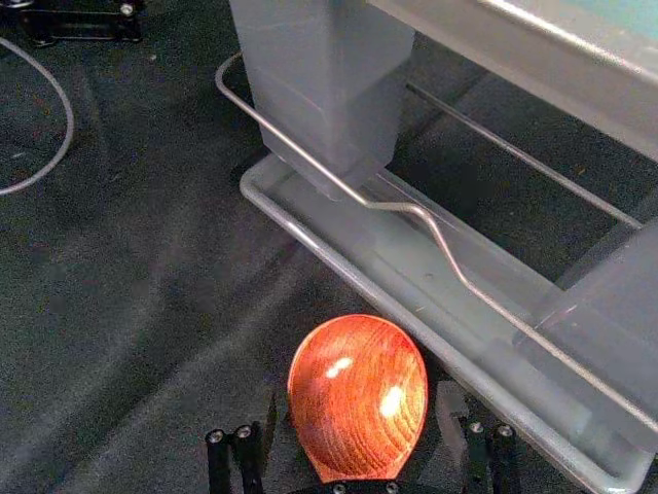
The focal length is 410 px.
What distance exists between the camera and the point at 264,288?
222 mm

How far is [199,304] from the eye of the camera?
0.218 meters

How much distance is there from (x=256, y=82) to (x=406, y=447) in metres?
0.167

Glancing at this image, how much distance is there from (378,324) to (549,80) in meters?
0.128

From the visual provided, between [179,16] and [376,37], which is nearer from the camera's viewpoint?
[376,37]

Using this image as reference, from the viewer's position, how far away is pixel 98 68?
0.309 m

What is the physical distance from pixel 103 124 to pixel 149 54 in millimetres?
77

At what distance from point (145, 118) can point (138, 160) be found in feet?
0.121

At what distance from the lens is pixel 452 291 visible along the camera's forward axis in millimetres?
207

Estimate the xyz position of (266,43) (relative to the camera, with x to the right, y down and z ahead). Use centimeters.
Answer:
(-2.3, -7.6, 14.9)

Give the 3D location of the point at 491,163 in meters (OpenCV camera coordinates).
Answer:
(0.107, -0.056, 0.264)

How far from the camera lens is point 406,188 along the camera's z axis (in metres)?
0.238

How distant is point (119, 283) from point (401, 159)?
0.186 meters

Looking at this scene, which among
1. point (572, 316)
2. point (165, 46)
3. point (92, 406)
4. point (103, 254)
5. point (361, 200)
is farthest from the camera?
point (165, 46)

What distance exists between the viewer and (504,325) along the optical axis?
198mm

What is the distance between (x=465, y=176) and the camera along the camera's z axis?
0.853 ft

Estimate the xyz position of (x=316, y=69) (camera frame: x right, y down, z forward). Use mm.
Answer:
(-4, -61, 137)

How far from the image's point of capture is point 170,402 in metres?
0.194

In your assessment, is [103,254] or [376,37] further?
[103,254]

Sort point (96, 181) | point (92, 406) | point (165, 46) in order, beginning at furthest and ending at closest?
point (165, 46) → point (96, 181) → point (92, 406)

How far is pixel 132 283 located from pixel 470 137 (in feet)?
0.760

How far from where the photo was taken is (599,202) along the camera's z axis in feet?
0.497

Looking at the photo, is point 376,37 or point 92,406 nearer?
point 376,37
